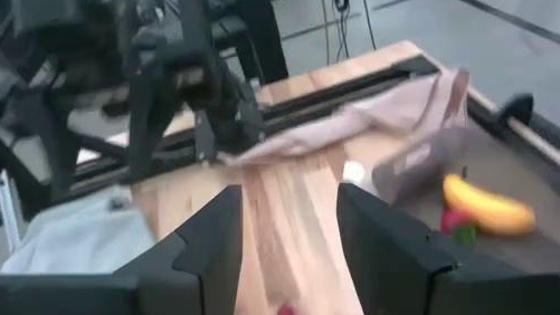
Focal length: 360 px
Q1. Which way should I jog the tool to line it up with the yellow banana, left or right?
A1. The answer is right.

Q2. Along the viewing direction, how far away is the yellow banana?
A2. 38.1cm from the camera.

